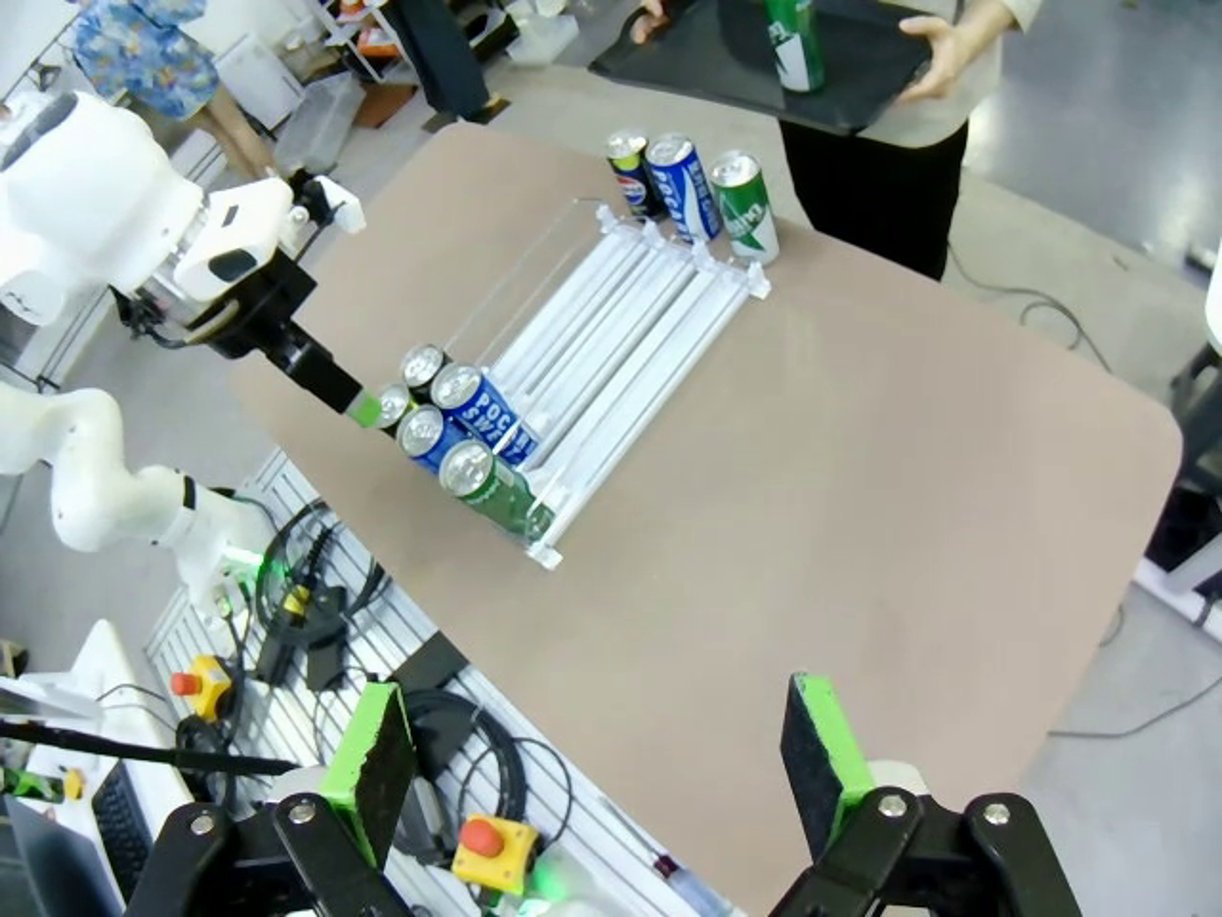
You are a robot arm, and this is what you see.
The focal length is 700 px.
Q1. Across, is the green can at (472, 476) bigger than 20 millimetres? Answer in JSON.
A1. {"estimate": true}

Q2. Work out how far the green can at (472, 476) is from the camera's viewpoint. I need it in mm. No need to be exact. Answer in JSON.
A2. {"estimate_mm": 582}

